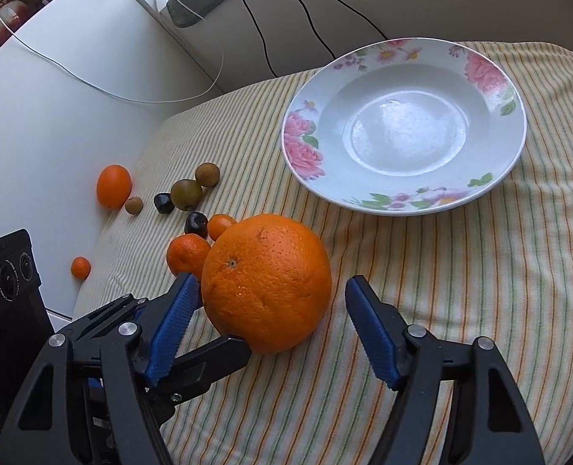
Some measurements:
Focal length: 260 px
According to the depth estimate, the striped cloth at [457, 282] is 11.1 centimeters from the camera.
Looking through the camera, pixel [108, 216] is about 38.9 centimeters away.
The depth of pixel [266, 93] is 28.2 centimeters.
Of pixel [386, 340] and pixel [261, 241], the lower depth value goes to pixel [386, 340].
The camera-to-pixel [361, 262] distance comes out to 14.4 centimeters.
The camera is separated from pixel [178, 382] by 8.3 centimeters.
